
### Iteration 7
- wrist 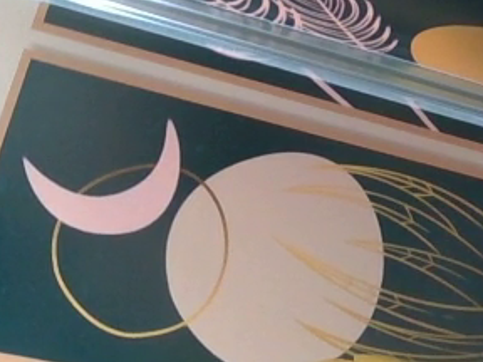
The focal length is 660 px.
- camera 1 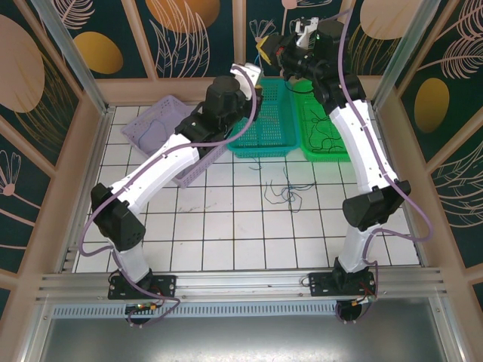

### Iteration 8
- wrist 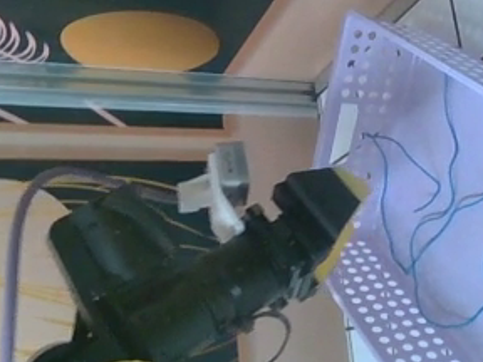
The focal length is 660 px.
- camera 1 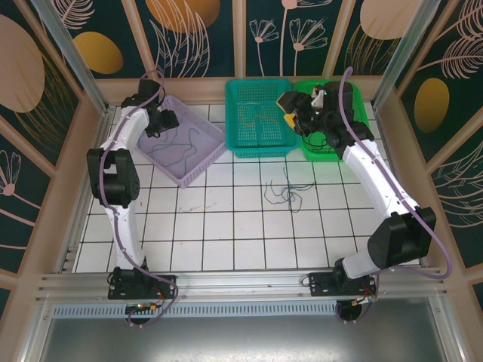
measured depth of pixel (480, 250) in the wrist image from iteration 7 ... 79.1 centimeters
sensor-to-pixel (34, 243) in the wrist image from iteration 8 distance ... 80.5 centimeters
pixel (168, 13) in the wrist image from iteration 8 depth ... 72.1 centimeters
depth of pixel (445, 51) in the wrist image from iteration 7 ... 72.0 centimeters
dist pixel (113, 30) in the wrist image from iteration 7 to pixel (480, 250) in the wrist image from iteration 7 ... 51.0 centimeters
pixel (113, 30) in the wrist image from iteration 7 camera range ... 77.7 centimeters
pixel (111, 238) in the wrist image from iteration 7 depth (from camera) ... 75.0 centimeters
